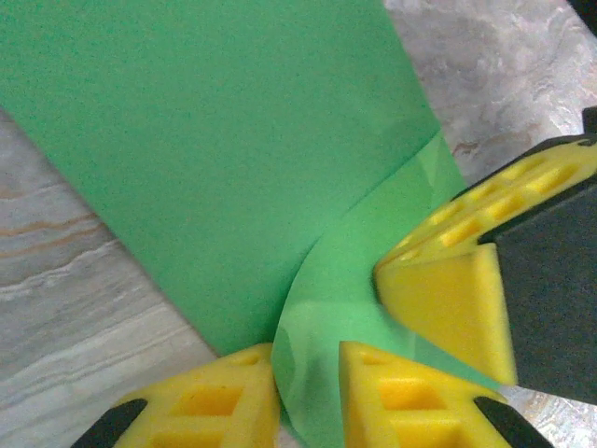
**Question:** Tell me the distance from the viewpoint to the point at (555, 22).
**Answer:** approximately 15.6 cm

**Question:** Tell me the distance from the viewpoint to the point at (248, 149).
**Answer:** approximately 9.0 cm

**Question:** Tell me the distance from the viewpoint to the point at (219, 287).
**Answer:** approximately 8.8 cm

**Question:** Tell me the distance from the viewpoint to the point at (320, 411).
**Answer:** approximately 10.1 cm

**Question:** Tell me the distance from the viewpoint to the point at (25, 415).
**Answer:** approximately 7.0 cm

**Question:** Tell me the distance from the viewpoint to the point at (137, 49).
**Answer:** approximately 7.7 cm

